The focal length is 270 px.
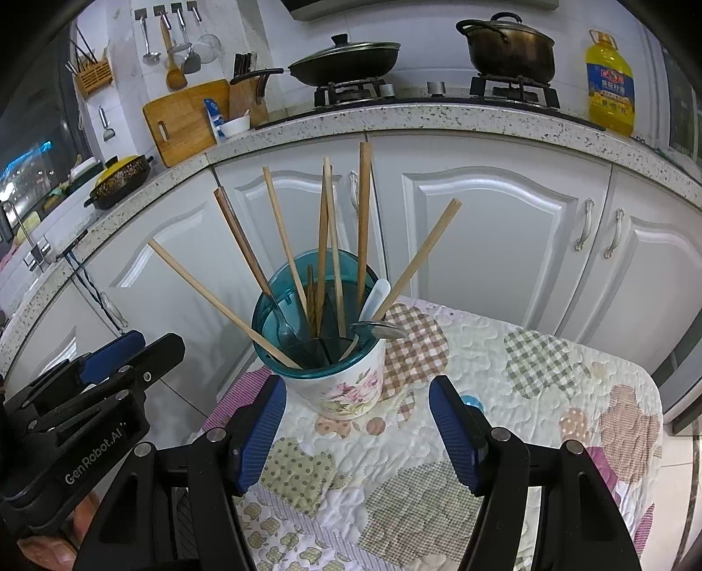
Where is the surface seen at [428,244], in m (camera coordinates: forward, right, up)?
(0.146, 0.042, 0.038)

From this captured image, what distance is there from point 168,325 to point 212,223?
29.6 cm

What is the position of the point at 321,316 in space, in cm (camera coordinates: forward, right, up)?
(26.8, -3.2, -0.5)

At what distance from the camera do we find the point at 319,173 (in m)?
0.494

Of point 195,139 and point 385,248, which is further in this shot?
point 195,139

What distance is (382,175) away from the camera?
1.482 feet

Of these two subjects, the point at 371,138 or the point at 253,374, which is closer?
the point at 253,374

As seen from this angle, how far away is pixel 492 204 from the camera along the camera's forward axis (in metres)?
0.398

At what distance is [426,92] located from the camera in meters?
0.670

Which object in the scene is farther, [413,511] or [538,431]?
[538,431]

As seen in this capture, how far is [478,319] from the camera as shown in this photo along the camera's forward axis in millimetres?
333

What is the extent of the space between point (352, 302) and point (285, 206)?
1.458ft

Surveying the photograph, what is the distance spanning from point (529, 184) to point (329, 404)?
1.440ft

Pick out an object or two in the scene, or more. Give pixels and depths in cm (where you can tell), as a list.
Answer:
- quilt-covered bench (549, 378): 25.1 cm
- fork (281, 321): 25.7 cm
- utensil holder (336, 352)

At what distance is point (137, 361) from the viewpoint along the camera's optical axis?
103mm

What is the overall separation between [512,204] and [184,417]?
0.958m

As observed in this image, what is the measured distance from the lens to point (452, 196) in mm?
423

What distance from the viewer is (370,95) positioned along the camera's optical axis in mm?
568
